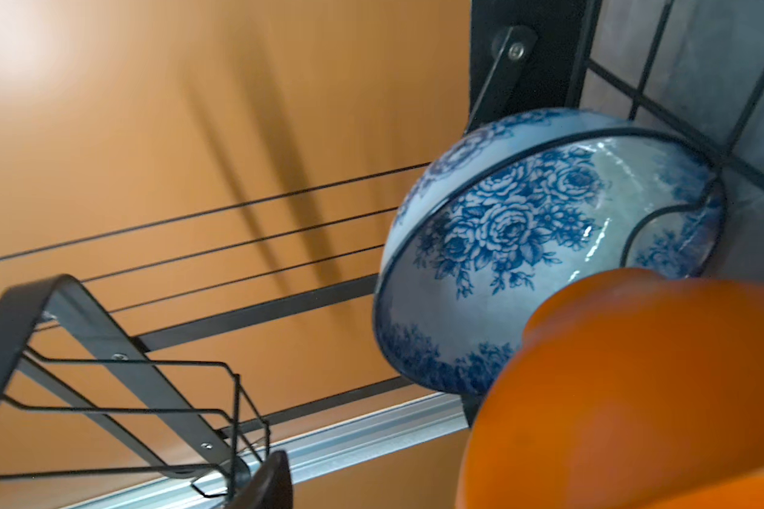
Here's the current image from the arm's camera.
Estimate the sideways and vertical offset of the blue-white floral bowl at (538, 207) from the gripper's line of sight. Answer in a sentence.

You point straight at the blue-white floral bowl after moving 5.9 cm to the right and 2.1 cm up.

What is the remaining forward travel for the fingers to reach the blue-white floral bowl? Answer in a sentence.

Depth-wise, along the approach, the blue-white floral bowl lies in front of the fingers by 9.8 cm.

